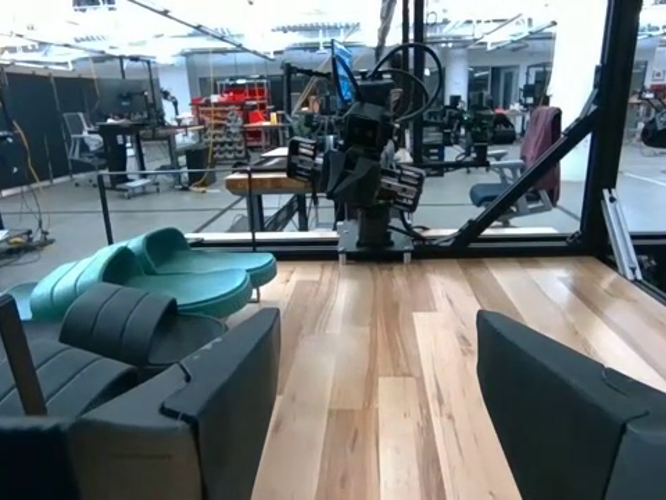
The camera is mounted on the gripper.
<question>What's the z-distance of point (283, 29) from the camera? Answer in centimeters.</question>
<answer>451.4 centimeters or so.</answer>
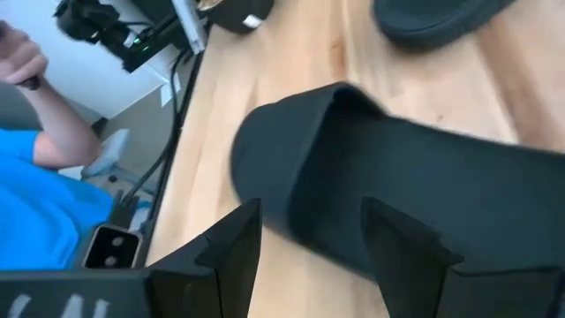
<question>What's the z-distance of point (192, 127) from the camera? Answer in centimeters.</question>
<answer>36.3 centimeters or so.</answer>
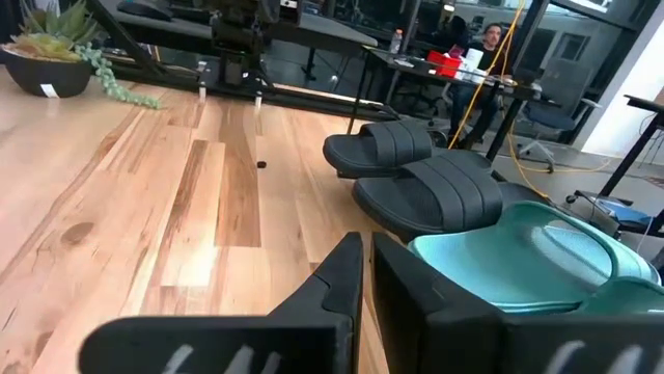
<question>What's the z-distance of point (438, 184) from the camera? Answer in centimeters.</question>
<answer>34.8 centimeters or so.</answer>
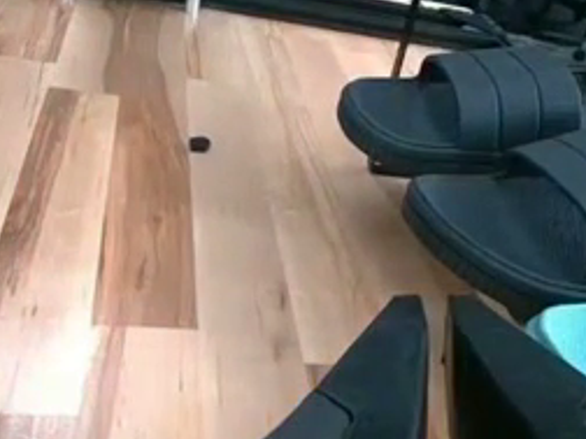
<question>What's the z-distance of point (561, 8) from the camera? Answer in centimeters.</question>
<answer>356.1 centimeters or so.</answer>
